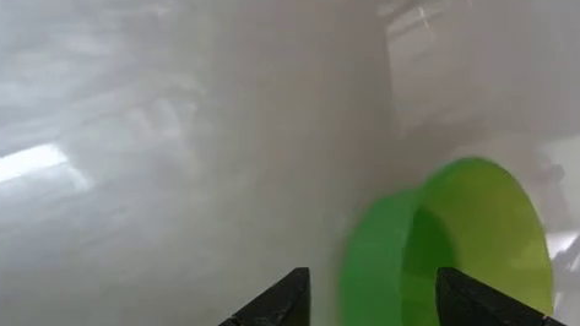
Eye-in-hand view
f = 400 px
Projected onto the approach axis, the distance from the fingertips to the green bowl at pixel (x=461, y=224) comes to 10.2 cm.
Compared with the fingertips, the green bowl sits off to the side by 5.6 cm to the right.
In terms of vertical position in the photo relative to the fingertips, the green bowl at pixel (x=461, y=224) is further up.
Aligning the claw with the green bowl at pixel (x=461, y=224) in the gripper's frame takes 5.6 cm to the right and 2.1 cm down.
